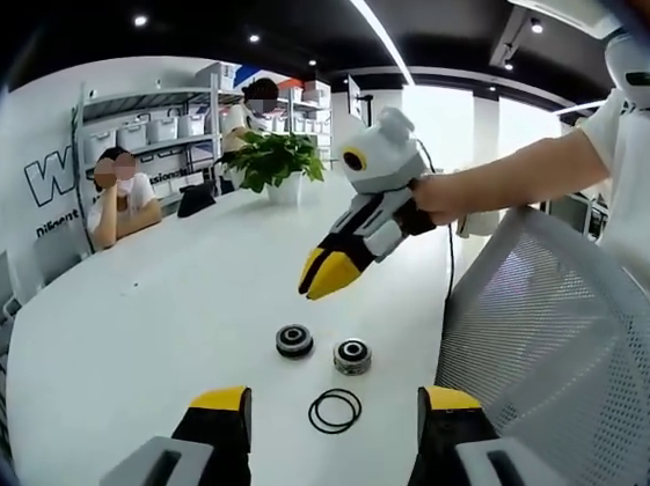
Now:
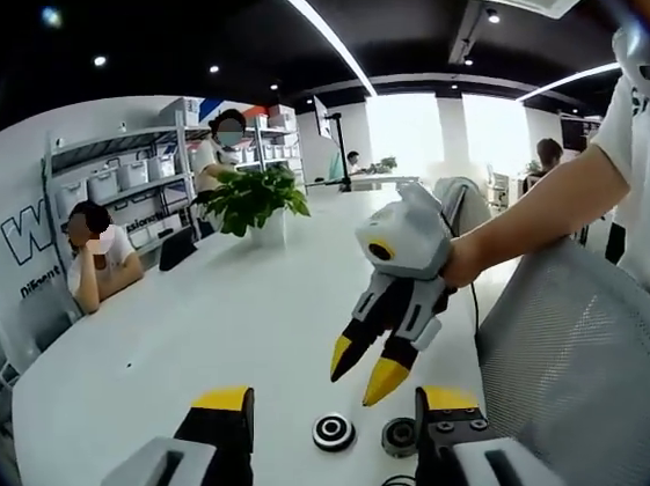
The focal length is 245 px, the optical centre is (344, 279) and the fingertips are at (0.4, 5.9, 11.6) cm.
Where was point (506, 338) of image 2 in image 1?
[476, 299]
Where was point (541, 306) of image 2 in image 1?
[510, 269]
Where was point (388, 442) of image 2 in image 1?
[340, 356]
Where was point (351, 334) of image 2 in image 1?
[325, 245]
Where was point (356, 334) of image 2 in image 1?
[329, 244]
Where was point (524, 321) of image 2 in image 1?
[495, 283]
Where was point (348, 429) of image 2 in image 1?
[307, 338]
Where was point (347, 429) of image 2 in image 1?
[306, 338]
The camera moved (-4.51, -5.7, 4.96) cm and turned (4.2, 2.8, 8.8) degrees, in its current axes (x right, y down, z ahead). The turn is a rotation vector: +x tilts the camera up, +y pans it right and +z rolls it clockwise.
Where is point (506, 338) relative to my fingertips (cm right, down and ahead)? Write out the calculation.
In image 1: (476, 299)
Lens distortion: too large to triangulate
Depth by eye ≈ 26.6 cm
Right of the camera ≈ 21.5 cm
Down from the camera ≈ 7.8 cm
From the fingertips = (right, down, depth) − fingertips = (21.5, 7.8, 26.6) − (0.4, 5.9, 11.6) = (21.1, 1.9, 15.0) cm
Would closing now pinch that exact spot? no
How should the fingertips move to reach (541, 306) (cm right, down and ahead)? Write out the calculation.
In image 1: (510, 269)
Lens distortion: too large to triangulate
Depth by eye ≈ 22.1 cm
Right of the camera ≈ 23.5 cm
Down from the camera ≈ 3.2 cm
From the fingertips = (right, down, depth) − fingertips = (23.5, 3.2, 22.1) − (0.4, 5.9, 11.6) = (23.1, -2.7, 10.5) cm
Would closing now pinch that exact spot? no
